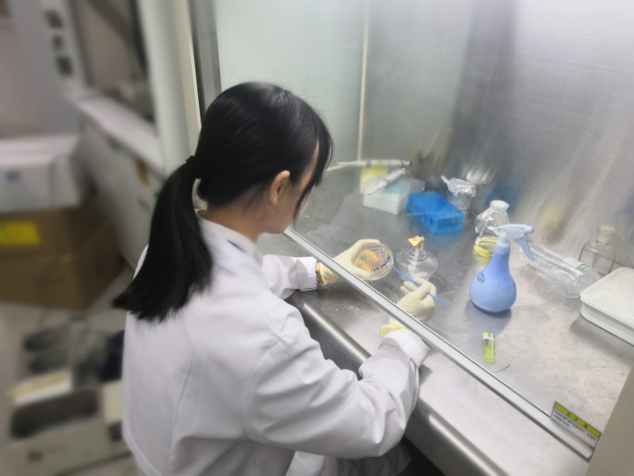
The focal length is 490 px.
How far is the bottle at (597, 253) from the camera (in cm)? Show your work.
Edges: (602, 225), (602, 275)
Physical size ~ 13.3 cm
Apparent size = 275 - 225 = 50 px
Depth = focal length * physical size / apparent size = 490 * 13.3 / 50 = 130.3 cm
